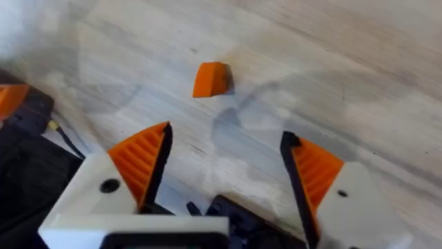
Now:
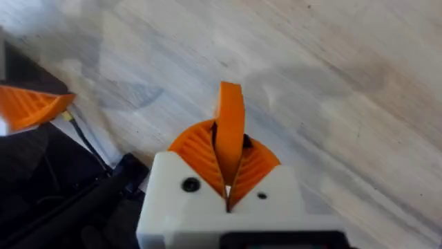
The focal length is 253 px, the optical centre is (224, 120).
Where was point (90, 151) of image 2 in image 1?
[82, 160]
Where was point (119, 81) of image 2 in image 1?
[99, 85]
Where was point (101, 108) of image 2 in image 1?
[86, 114]
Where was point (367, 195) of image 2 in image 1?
[367, 162]
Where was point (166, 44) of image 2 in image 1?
[137, 41]
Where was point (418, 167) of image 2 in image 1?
[416, 122]
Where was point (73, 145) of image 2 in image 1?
[66, 156]
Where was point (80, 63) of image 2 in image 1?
[62, 75]
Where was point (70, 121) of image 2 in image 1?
[57, 130]
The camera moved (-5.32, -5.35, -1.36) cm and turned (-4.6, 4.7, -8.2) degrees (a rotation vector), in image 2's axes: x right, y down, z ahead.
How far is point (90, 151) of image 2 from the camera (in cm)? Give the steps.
In image 1: (82, 160)
Lens distortion: small
With the camera's turn undone = (82, 160) rotated by (4.6, -4.7, 8.2) degrees = (51, 118)
Disparity in x = 51 - 90 = -39 px
Pixels from centre = 51 - 224 = -173 px
Depth = (focal length * move right - pixels from centre * move ahead) / disparity = (253 * (-5.32) - (-173) * (-1.36)) / (-39) = (-1345.96 - 235.28) / (-39) = -1581.24 / (-39) = 40.5 cm
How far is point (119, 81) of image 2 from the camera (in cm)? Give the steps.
In image 1: (99, 85)
Lens distortion: small
With the camera's turn undone = (99, 85) rotated by (4.6, -4.7, 8.2) degrees = (78, 42)
Disparity in x = 78 - 119 = -41 px
Pixels from centre = 78 - 224 = -146 px
Depth = (focal length * move right - pixels from centre * move ahead) / disparity = (253 * (-5.32) - (-146) * (-1.36)) / (-41) = (-1345.96 - 198.56) / (-41) = -1544.52 / (-41) = 37.7 cm
